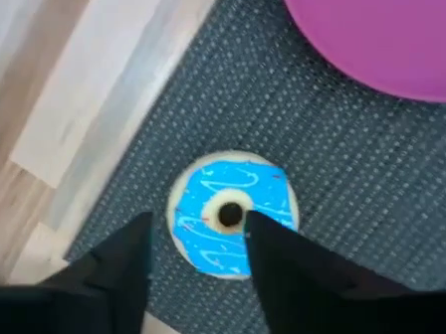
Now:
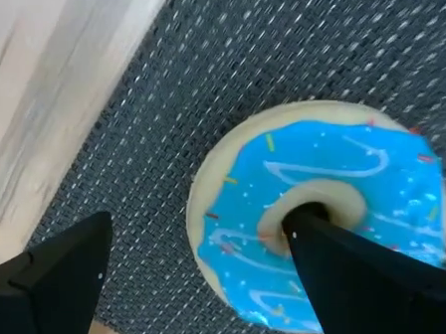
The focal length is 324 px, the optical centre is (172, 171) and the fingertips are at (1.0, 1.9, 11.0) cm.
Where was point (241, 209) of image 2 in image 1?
[192, 205]
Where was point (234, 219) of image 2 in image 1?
[189, 210]
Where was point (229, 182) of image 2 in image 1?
[186, 191]
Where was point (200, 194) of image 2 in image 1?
[172, 200]
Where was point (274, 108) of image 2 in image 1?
[209, 155]
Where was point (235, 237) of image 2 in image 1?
[190, 220]
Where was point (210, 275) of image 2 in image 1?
[179, 243]
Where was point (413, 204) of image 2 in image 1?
[273, 199]
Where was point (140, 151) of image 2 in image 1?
[142, 181]
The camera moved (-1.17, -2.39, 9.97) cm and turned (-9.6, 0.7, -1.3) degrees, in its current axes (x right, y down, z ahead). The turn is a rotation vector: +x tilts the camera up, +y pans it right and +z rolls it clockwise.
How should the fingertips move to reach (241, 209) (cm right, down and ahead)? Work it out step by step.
Match in image 1: (192, 205)
Lens distortion: small
Corrected for the turn = (192, 205) rotated by (9.6, -0.7, 1.3) degrees = (188, 151)
Parallax in y = 151 - 209 = -58 px
Pixels from centre = 151 - 171 = -20 px
Depth = (focal length * move down - pixels from centre * move ahead) / parallax = (324 * (-2.39) - (-20) * 9.97) / (-58) = (-774.36 - (-199.4)) / (-58) = -574.96 / (-58) = 9.9 cm
Right of the camera = (x - centre x) * depth / focal length = (241 - 172) * 9.9 / 324 = 2.1 cm
Down from the camera = (y - centre y) * depth / focal length = (209 - 171) * 9.9 / 324 = 1.2 cm
From the fingertips = (right, down, depth) - fingertips = (2.1, 1.2, 9.9) - (1.0, 1.9, 11.0) = (1.1, -0.7, -1.1) cm
If I closed now, would that point be between the fingertips? maybe
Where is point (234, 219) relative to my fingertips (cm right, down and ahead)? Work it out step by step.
Match in image 1: (189, 210)
Lens distortion: small
Corrected for the turn = (189, 210) rotated by (9.6, -0.7, 1.3) degrees = (185, 156)
Parallax in y = 156 - 219 = -63 px
Pixels from centre = 156 - 171 = -15 px
Depth = (focal length * move down - pixels from centre * move ahead) / parallax = (324 * (-2.39) - (-15) * 9.97) / (-63) = (-774.36 - (-149.55)) / (-63) = -624.81 / (-63) = 9.9 cm
Right of the camera = (x - centre x) * depth / focal length = (234 - 172) * 9.9 / 324 = 1.9 cm
Down from the camera = (y - centre y) * depth / focal length = (219 - 171) * 9.9 / 324 = 1.5 cm
From the fingertips = (right, down, depth) - fingertips = (1.9, 1.5, 9.9) - (1.0, 1.9, 11.0) = (0.9, -0.4, -1.1) cm
If I closed now, would that point be between the fingertips? yes
